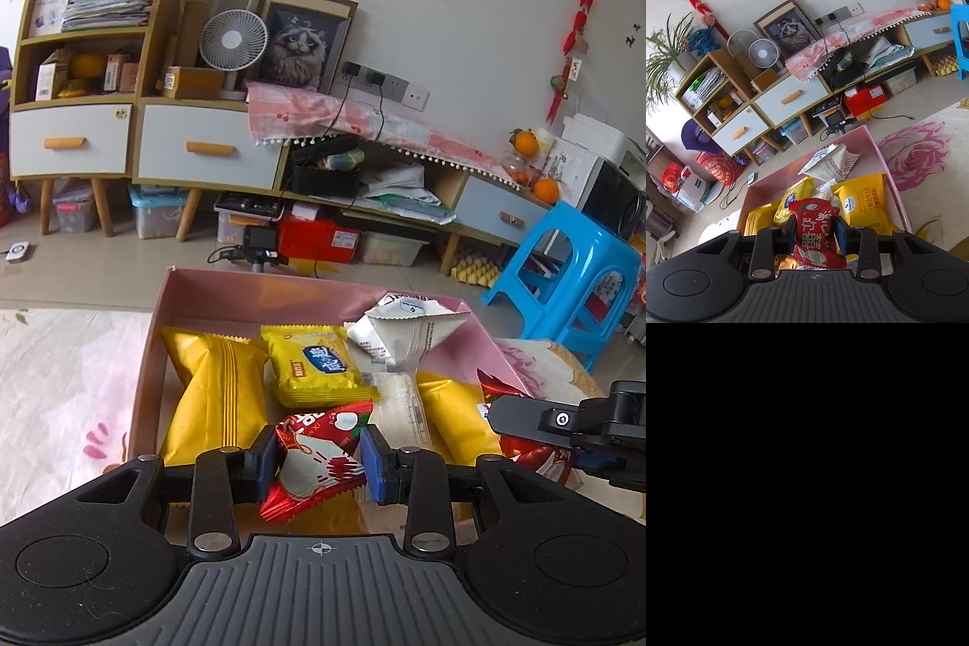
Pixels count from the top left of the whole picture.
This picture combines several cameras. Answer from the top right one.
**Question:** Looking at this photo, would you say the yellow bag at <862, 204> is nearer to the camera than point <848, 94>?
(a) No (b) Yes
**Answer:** b

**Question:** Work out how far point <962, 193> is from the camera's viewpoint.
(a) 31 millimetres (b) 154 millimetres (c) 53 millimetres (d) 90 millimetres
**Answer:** b

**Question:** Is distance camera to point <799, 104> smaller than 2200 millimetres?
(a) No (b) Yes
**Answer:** b

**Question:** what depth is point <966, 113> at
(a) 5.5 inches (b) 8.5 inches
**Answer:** b

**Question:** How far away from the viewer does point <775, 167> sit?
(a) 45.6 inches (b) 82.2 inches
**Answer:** a

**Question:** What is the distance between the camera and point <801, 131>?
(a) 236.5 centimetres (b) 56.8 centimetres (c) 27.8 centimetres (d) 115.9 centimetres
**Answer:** d

